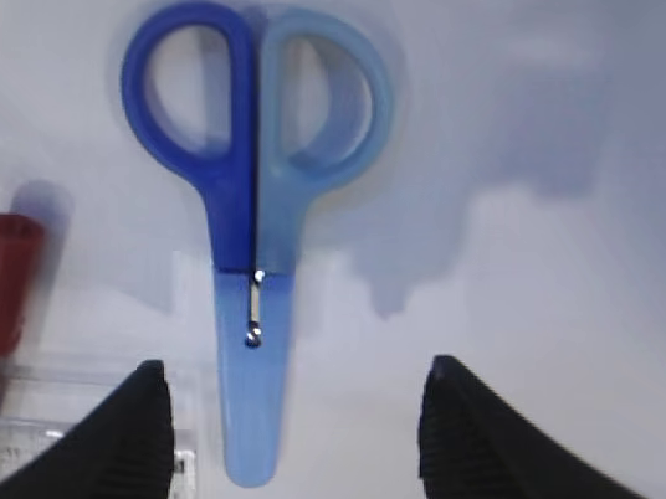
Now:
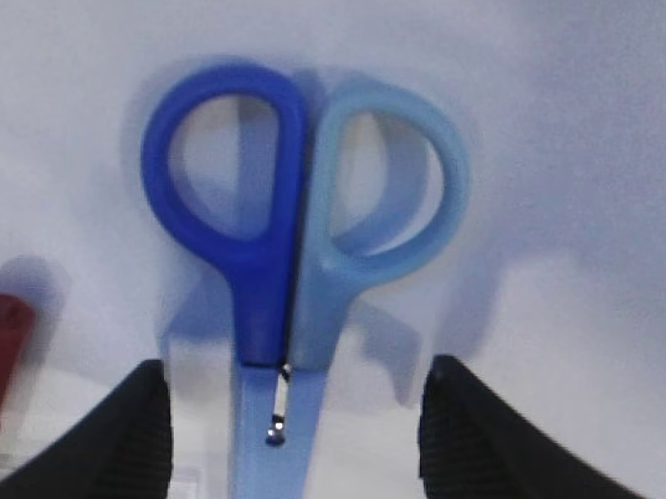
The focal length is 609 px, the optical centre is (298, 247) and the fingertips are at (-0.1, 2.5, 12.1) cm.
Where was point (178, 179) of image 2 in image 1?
[154, 105]
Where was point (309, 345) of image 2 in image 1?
[274, 251]
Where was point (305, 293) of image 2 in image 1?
[264, 204]
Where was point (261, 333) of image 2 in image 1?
[232, 240]
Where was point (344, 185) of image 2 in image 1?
[294, 107]
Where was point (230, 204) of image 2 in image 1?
[199, 127]
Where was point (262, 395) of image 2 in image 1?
[238, 301]
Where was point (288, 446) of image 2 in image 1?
[265, 347]
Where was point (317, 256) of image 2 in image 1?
[270, 169]
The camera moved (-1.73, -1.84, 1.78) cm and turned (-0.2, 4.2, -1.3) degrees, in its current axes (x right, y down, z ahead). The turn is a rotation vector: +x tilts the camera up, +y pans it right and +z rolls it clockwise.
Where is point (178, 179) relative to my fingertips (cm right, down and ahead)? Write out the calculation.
In image 1: (154, 105)
Lens distortion: small
Without the rotation = (154, 105) rotated by (0.2, -4.2, 1.3) degrees = (109, 96)
Shift in y = 96 − 179 = -83 px
Pixels from centre = 96 − 247 = -151 px
Depth = (focal length × move down − pixels from centre × move ahead) / shift = (609 × (-1.84) − (-151) × 1.78) / (-83) = (-1120.56 − (-268.78)) / (-83) = -851.78 / (-83) = 10.3 cm
Right of the camera = (x − centre x) × depth / focal length = (178 − 298) × 10.3 / 609 = -2.0 cm
Down from the camera = (y − centre y) × depth / focal length = (179 − 247) × 10.3 / 609 = -1.2 cm
From the fingertips = (right, down, depth) − fingertips = (-2.0, -1.2, 10.3) − (-0.1, 2.5, 12.1) = (-1.9, -3.7, -1.8) cm
Would the fingertips close on that exact spot? no
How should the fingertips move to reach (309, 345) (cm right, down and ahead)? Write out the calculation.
In image 1: (274, 251)
Lens distortion: small
Without the rotation = (274, 251) rotated by (0.2, -4.2, 1.3) degrees = (229, 248)
Shift in y = 248 − 345 = -97 px
Pixels from centre = 248 − 247 = 1 px
Depth = (focal length × move down − pixels from centre × move ahead) / shift = (609 × (-1.84) − 1 × 1.78) / (-97) = (-1120.56 − 1.78) / (-97) = -1122.34 / (-97) = 11.6 cm
Right of the camera = (x − centre x) × depth / focal length = (309 − 298) × 11.6 / 609 = 0.2 cm
Down from the camera = (y − centre y) × depth / focal length = (345 − 247) × 11.6 / 609 = 1.9 cm
From the fingertips = (right, down, depth) − fingertips = (0.2, 1.9, 11.6) − (-0.1, 2.5, 12.1) = (0.3, -0.6, -0.5) cm
Would the fingertips close on that exact spot? yes
